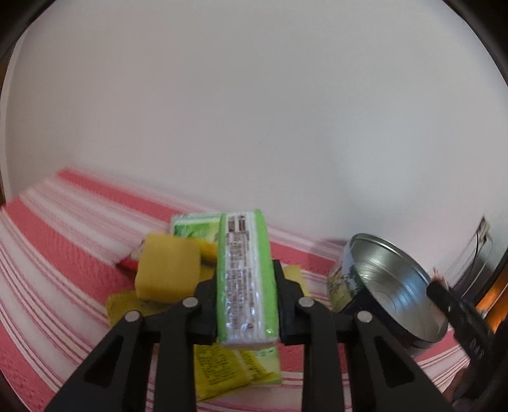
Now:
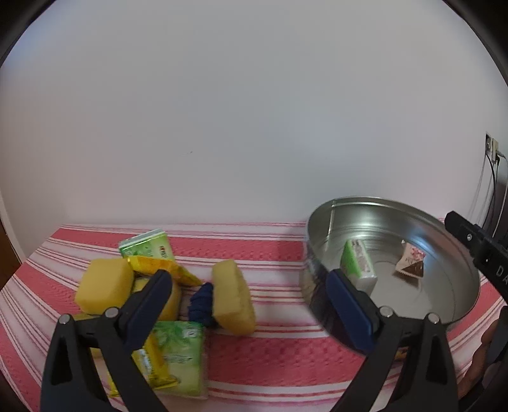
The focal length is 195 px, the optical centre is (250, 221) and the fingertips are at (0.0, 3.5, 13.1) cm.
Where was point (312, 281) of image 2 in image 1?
[350, 295]
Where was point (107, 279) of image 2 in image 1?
[178, 262]
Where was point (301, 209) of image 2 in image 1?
[326, 230]
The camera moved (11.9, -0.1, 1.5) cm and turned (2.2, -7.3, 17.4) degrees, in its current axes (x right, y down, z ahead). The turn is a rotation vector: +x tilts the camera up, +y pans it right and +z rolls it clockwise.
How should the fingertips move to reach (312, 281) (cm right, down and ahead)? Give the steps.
Match in image 1: (350, 295)
Lens distortion: too large to triangulate
Depth by eye ~ 18.1 cm
Right of the camera ~ 6.2 cm
Down from the camera ~ 5.9 cm
Offset = (right, down, depth) - fingertips = (6.2, 5.9, 18.1) - (0.0, 3.5, 13.1) = (6.2, 2.4, 5.0) cm
Is that point where the fingertips would close? no
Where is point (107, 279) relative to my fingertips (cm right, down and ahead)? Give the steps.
Match in image 1: (178, 262)
Lens distortion: too large to triangulate
Depth by eye ~ 15.5 cm
Right of the camera ~ -14.8 cm
Down from the camera ~ 5.9 cm
Offset = (right, down, depth) - fingertips = (-14.8, 5.9, 15.5) - (0.0, 3.5, 13.1) = (-14.8, 2.4, 2.4) cm
Is that point where the fingertips would close? no
